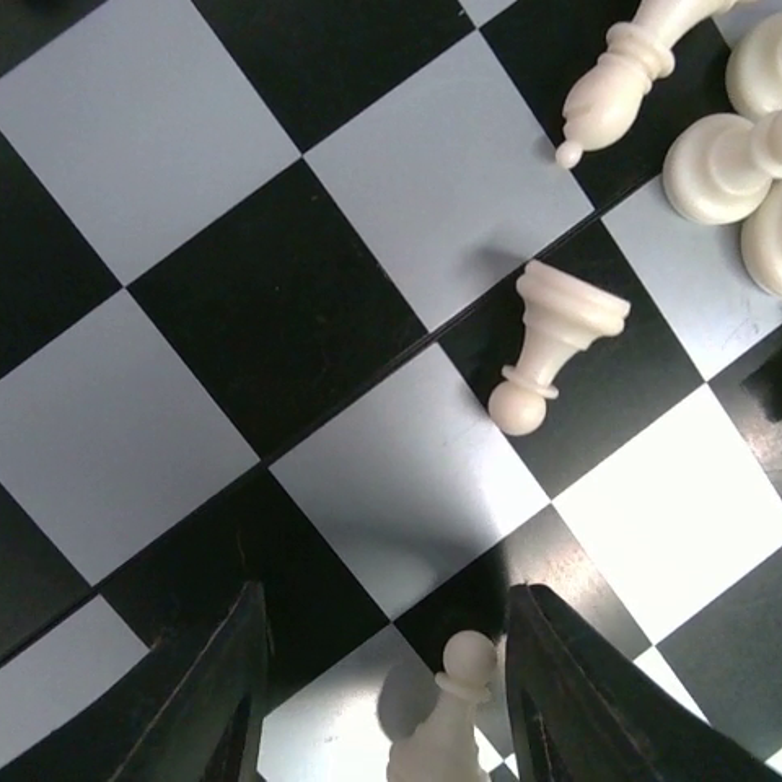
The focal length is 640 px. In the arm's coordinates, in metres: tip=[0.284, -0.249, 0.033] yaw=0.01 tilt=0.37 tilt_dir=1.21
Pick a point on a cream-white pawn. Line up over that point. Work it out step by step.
Cream-white pawn: at (439, 753)
Spot straight below the gripper: (384, 610)
Gap right in the image ~ 0.007 m
Gap up in the image ~ -0.018 m
Image right, in the arm's axes = (cos(yaw), sin(yaw)) = (cos(0.01), sin(0.01)) = (1.000, 0.010)
Image up, in the arm's axes = (-sin(yaw), cos(yaw)) = (-0.010, 1.000)
Move = gap right * image right + gap up * image up = 0.007 * (1.000, 0.010) + (-0.018) * (-0.010, 1.000) = (0.007, -0.018) m
Goal = tip + move = (0.284, -0.249) + (0.007, -0.018) = (0.291, -0.267) m
Length of the move = sqrt(0.007**2 + (-0.018)**2) = 0.019 m
Lined up before the move (within 0.02 m)? 0.019 < 0.02, so yes
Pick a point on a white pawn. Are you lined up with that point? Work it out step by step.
White pawn: at (569, 313)
Spot straight below the gripper: (384, 610)
Gap right in the image ~ 0.022 m
Gap up in the image ~ 0.046 m
Image right, in the arm's axes = (cos(yaw), sin(yaw)) = (cos(0.01), sin(0.01)) = (1.000, 0.010)
Image up, in the arm's axes = (-sin(yaw), cos(yaw)) = (-0.010, 1.000)
Move = gap right * image right + gap up * image up = 0.022 * (1.000, 0.010) + 0.046 * (-0.010, 1.000) = (0.022, 0.046) m
Goal = tip + move = (0.284, -0.249) + (0.022, 0.046) = (0.306, -0.203) m
Length of the move = sqrt(0.022**2 + 0.046**2) = 0.051 m
Lined up (within 0.02 m)? 0.051 >= 0.02, so no
